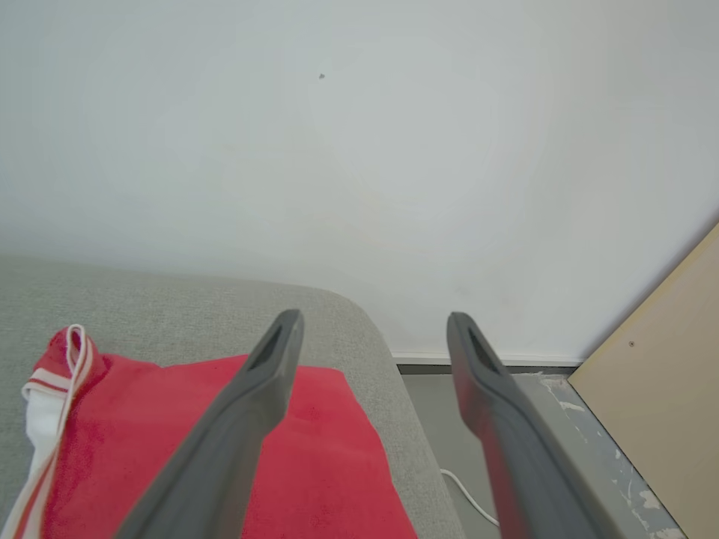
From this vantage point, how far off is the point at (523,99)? About 499 mm.
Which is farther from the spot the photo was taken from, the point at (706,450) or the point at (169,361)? The point at (706,450).
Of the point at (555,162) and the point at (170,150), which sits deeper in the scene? The point at (555,162).
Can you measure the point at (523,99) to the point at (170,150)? About 455 mm.
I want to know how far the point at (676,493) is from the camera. About 721 mm.
